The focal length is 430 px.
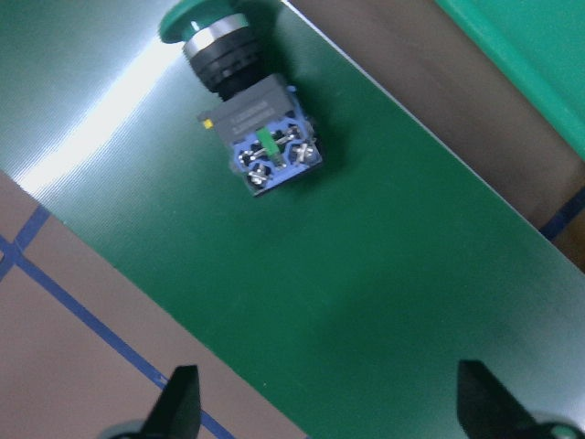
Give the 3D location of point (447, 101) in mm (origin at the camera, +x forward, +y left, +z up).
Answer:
(245, -88, 68)

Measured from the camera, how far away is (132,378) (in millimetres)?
307

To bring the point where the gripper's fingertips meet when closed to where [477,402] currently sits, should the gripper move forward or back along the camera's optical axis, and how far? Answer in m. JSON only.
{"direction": "back", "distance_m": 0.032}

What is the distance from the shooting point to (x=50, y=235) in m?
0.29

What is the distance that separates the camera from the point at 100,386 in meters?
0.31

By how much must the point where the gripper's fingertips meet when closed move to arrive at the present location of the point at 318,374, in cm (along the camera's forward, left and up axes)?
(5.2, 0.0, -2.0)

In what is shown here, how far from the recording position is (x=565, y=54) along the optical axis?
0.747 feet

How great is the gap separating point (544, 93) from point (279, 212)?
0.14 meters

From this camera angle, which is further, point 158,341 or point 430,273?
point 158,341

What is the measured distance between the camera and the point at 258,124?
0.16 m

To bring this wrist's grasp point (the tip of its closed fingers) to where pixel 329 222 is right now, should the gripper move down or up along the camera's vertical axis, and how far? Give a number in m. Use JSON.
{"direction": "up", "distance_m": 0.056}

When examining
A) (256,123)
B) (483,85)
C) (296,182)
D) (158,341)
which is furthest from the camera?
(158,341)

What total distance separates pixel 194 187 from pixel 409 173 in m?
0.10

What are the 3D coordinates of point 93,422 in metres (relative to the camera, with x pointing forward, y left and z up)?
(0.319, 0.151, -0.153)

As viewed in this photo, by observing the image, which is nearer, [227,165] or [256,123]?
[256,123]

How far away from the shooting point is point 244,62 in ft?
0.53

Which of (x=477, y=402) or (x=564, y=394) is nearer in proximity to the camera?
(x=477, y=402)

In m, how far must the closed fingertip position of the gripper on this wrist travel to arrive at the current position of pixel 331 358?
0.05

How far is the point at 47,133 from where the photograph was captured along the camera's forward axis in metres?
0.20

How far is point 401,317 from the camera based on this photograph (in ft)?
0.67

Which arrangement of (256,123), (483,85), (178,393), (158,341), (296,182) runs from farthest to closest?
1. (158,341)
2. (483,85)
3. (296,182)
4. (256,123)
5. (178,393)

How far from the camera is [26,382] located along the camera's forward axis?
0.32 m

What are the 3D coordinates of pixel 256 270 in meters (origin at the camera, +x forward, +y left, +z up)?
(0.206, 0.018, -0.025)

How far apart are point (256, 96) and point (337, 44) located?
0.11 metres

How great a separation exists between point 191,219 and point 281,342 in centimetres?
7.5
